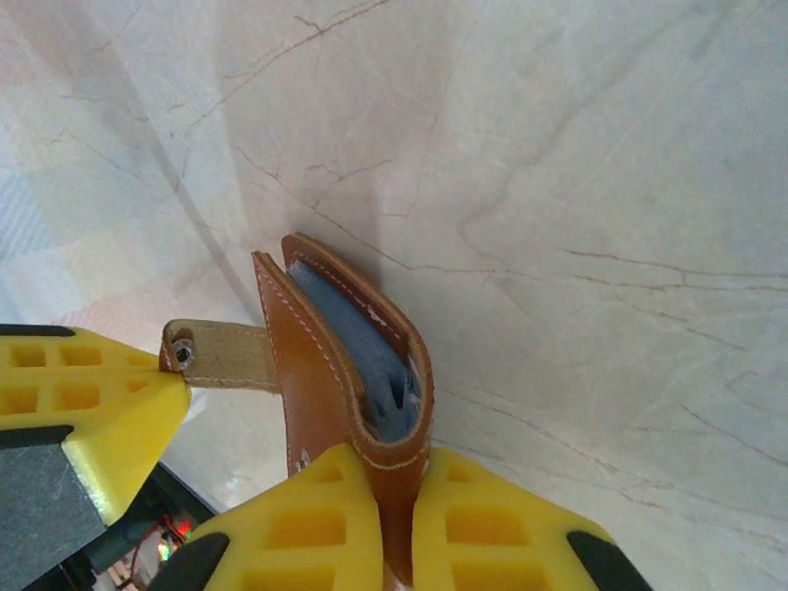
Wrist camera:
Input: Looking at this photo, what's the depth of the card holder near 323,369? Roughly is fine. Spell it out.
Output: Ten centimetres
Input: Does reaching the card holder near 323,369 mean moving the hand left or right?
Output: Left
